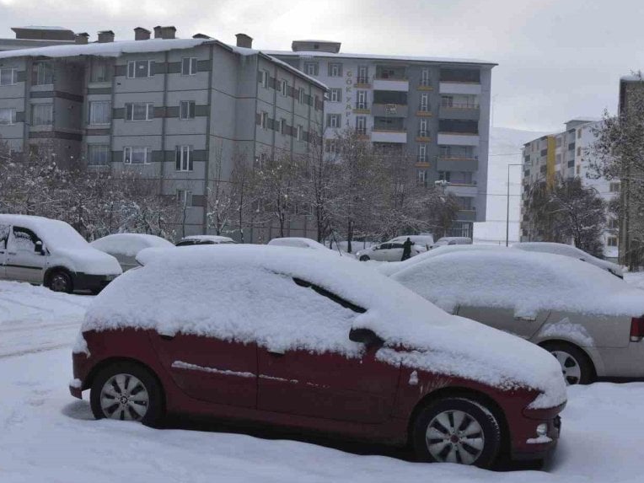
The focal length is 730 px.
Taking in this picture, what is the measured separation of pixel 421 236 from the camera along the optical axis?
43.5 m

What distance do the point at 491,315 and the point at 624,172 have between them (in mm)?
11715

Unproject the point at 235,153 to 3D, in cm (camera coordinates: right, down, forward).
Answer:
(-621, -629, 5237)

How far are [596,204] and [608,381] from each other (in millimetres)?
58440

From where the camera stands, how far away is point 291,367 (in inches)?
220

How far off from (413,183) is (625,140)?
140ft

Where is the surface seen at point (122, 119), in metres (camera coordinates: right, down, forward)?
(-14.64, -8.97, 53.38)

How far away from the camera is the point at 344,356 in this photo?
216 inches

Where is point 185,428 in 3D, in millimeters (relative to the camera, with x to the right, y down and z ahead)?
(-1151, 1581, 6160)

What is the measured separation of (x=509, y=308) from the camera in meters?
8.48

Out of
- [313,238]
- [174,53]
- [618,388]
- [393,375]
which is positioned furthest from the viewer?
[313,238]

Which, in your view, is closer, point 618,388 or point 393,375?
point 393,375

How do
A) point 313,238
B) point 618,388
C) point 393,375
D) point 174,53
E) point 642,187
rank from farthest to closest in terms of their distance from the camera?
point 313,238 → point 174,53 → point 642,187 → point 618,388 → point 393,375

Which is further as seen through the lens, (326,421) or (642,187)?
(642,187)

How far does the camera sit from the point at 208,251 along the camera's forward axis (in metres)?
6.39

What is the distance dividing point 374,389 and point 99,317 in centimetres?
247

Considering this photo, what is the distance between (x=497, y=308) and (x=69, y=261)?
11.5m

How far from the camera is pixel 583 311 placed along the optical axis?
8.17 meters

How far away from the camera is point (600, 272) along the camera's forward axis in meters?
9.29

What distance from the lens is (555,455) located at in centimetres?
576

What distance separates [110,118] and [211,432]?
51310 millimetres

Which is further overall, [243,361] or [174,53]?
[174,53]

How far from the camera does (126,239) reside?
21711mm
